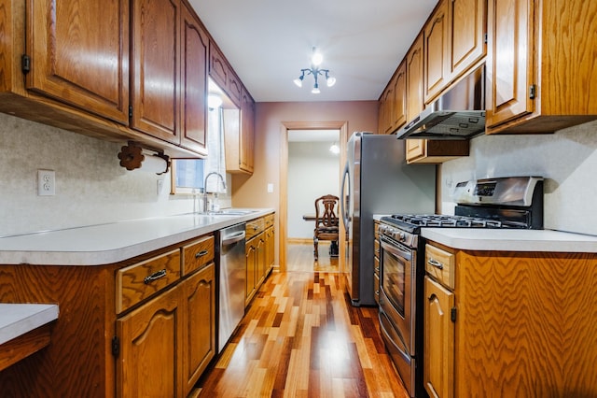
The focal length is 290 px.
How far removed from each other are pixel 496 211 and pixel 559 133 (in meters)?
0.54

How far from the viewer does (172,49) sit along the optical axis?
5.71ft

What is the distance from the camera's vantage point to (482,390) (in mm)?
1111

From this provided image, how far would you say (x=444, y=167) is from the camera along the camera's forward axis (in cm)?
264

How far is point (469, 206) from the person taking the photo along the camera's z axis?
6.89 feet

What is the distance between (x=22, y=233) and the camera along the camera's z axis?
117 cm

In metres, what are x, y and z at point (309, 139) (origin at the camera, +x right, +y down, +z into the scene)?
(0.23, -1.26, 6.25)

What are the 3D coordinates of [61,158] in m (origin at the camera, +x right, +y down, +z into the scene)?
(-1.11, -0.19, 1.37)

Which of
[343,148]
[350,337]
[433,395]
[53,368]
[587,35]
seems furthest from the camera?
[343,148]

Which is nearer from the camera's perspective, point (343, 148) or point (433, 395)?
point (433, 395)

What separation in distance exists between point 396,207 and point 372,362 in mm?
1370

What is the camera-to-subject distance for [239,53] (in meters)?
2.68

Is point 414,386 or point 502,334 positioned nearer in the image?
point 502,334

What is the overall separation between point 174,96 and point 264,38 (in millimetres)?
1045

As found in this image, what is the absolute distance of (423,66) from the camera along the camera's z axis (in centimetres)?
225

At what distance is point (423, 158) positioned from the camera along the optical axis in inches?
93.0

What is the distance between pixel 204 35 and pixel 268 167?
1959mm

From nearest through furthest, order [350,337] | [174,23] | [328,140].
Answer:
[174,23], [350,337], [328,140]

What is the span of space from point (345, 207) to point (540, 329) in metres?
2.06

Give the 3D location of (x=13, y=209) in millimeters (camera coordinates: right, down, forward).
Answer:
(-1115, 42, 1146)

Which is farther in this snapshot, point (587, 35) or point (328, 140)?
point (328, 140)

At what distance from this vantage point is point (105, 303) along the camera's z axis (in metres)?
0.87

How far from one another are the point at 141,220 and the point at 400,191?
2.15 m
